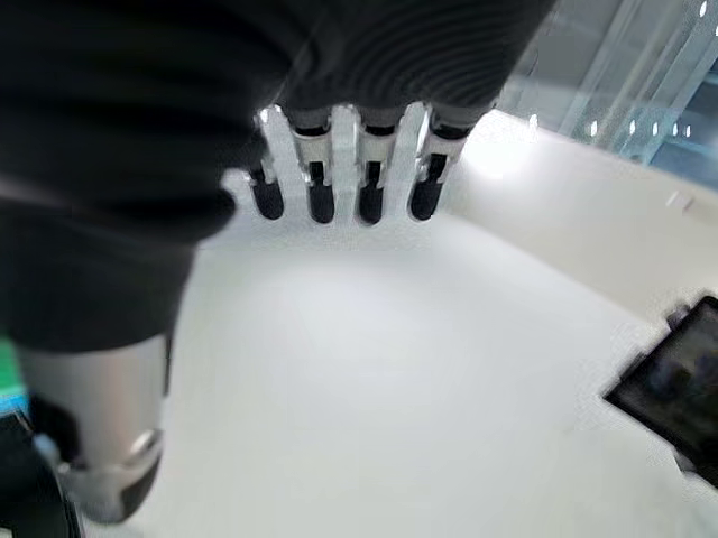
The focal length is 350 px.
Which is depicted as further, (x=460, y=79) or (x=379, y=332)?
(x=379, y=332)

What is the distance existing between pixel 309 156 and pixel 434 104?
0.074m

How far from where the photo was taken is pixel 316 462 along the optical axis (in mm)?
792

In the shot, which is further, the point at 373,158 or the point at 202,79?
the point at 373,158

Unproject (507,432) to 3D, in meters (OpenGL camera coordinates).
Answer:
(0.442, -0.390, -0.948)

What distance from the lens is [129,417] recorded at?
68 mm

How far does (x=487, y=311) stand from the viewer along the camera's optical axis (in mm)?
1321

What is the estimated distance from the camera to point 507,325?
1.286 meters

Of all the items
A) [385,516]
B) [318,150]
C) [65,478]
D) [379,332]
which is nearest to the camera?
[65,478]

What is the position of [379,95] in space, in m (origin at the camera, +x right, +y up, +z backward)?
(0.008, 0.042, -0.079)

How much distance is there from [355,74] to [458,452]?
3.149ft

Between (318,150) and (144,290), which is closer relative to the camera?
(144,290)

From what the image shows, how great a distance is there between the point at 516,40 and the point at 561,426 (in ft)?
3.924

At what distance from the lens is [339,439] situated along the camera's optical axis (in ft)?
2.730

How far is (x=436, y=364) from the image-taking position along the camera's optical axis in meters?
1.055

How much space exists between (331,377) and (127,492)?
887 millimetres

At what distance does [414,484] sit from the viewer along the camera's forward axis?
79.5cm

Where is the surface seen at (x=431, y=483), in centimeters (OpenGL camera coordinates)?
(20.2, -44.8, -80.4)

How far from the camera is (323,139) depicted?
146mm

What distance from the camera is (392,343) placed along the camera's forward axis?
3.512ft

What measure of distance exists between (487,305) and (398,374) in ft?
1.824

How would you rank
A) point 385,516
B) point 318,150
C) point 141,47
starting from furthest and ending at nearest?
point 385,516 → point 318,150 → point 141,47

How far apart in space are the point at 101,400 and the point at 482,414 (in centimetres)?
105.5
